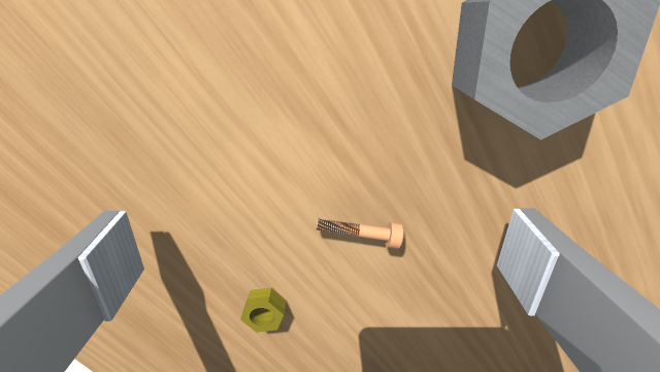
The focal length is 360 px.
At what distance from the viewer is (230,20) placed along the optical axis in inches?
3.35

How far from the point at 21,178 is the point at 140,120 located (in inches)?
1.69

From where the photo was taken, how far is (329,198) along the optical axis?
10.6 centimetres

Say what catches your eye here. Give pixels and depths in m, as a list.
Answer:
- bolt (366, 230): 0.104 m
- nut (578, 71): 0.080 m

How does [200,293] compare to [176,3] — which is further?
[200,293]

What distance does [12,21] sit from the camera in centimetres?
8.6

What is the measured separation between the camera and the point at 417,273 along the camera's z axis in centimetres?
11.8

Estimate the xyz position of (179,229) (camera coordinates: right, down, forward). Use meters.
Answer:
(-0.047, 0.014, 0.112)

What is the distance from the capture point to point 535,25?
0.278ft

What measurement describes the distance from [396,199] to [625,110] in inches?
2.50

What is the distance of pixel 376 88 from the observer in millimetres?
92

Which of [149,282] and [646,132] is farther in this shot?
[149,282]

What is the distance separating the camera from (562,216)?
10.7 centimetres

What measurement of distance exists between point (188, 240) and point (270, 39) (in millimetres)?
66

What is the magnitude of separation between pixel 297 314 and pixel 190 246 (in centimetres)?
4.4

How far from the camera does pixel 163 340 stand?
0.133 metres

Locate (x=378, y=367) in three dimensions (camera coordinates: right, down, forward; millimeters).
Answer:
(19, 70, 138)

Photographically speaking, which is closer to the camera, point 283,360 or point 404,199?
point 404,199
